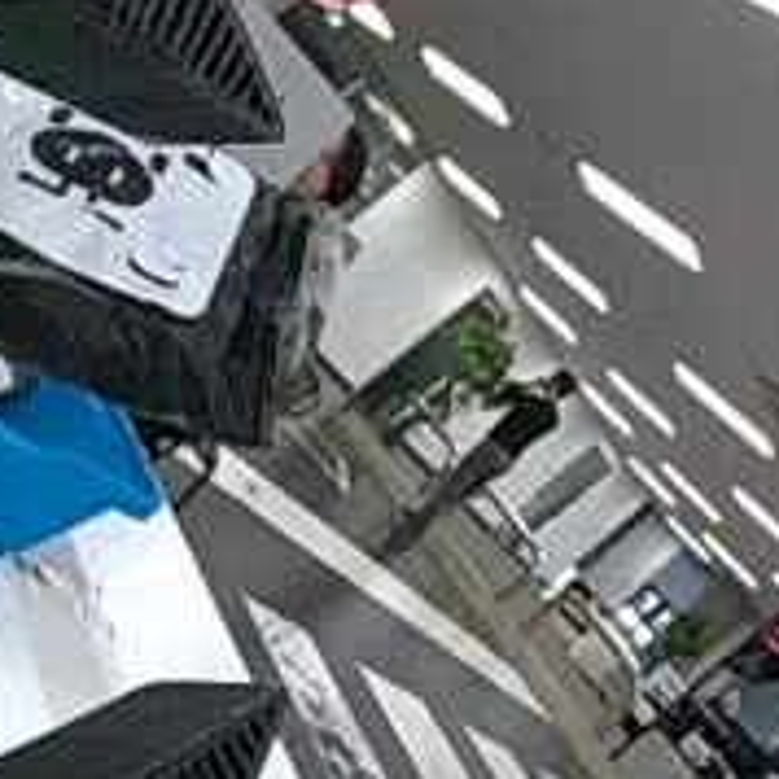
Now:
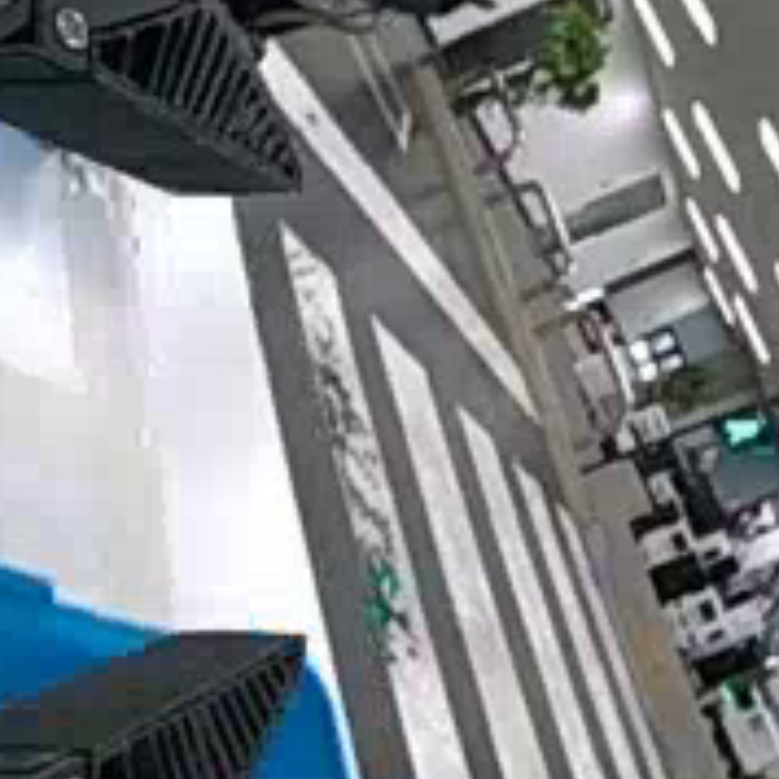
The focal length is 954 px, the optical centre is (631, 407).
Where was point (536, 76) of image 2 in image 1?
[454, 389]
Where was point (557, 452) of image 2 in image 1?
[580, 746]
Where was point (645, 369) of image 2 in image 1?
[640, 633]
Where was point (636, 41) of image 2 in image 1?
[537, 332]
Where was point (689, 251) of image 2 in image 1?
[646, 505]
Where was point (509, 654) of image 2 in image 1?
out of view
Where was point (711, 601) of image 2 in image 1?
out of view
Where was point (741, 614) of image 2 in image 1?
out of view
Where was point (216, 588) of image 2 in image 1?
out of view
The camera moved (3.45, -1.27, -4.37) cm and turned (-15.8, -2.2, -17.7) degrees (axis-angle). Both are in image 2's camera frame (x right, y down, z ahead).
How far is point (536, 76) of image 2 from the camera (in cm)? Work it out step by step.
Same point in image 1: (454, 389)
Lens distortion: small
Corrected for the turn = (454, 389) rotated by (15.8, 2.2, 17.7) degrees = (539, 72)
Parallax in y = 72 - 76 = -4 px, too small to triangulate
Depth by eye: about 847.2 cm
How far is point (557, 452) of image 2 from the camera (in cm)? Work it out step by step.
Same point in image 1: (580, 746)
Lens distortion: small
Corrected for the turn = (580, 746) rotated by (15.8, 2.2, 17.7) degrees = (562, 449)
Parallax in x = 562 - 557 = 5 px, too small to triangulate
Depth by eye: about 707.4 cm
